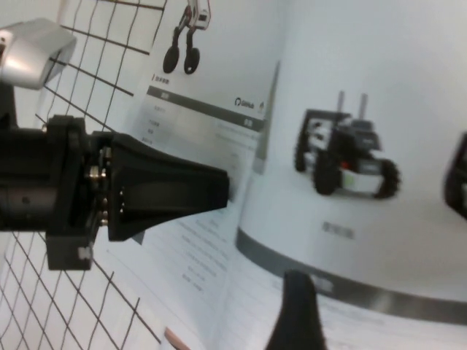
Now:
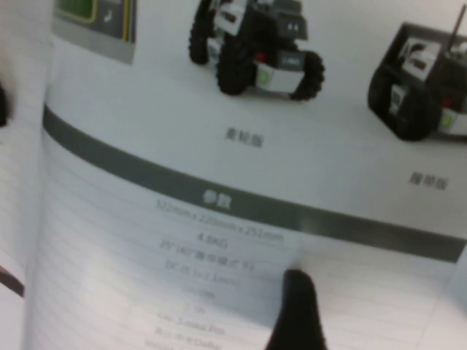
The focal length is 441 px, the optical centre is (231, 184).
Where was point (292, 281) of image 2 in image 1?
on the gripper
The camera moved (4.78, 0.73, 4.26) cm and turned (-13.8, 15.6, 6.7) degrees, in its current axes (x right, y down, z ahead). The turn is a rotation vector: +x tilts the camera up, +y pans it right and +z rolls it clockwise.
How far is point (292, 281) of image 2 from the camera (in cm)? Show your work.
Match in image 1: it moves with the camera, so can't triangulate
Depth ≈ 10.6 cm
